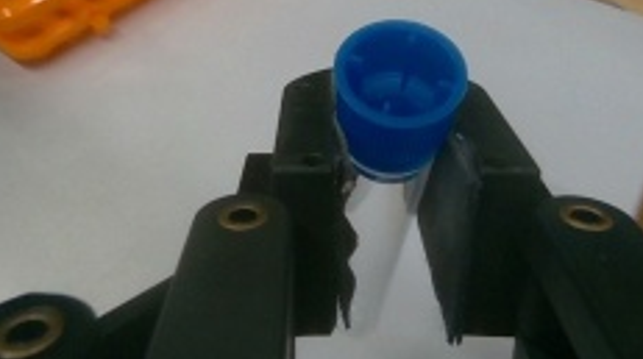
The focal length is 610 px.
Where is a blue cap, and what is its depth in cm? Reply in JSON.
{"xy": [399, 70], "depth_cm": 8.2}
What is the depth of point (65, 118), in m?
0.336
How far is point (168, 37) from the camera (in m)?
0.386
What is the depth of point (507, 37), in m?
0.379
